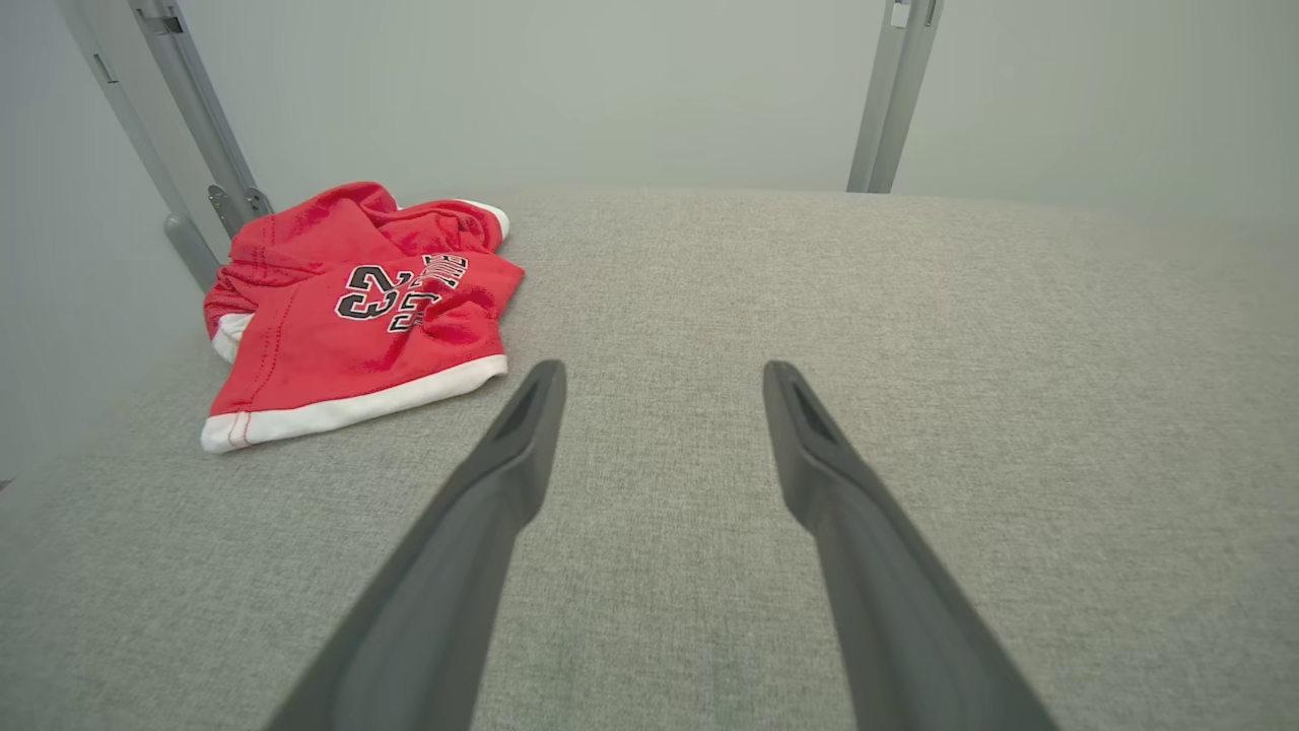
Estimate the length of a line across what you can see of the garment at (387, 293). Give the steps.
True size ≈ 15.5 cm
Opposite edges: (213, 341), (506, 261)
Size in the image = √((506 - 213)² + (341 - 261)²) = 304 px
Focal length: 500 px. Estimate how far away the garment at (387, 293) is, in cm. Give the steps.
Depth = focal length · true size / size in the image = 500 · 15.5 / 304 = 25.5 cm
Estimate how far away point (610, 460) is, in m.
0.200
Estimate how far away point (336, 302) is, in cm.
24.7
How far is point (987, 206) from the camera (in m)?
0.407
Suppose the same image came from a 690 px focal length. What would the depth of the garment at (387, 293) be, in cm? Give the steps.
Depth = focal length · true size / size in the image = 690 · 15.5 / 304 = 35.2 cm
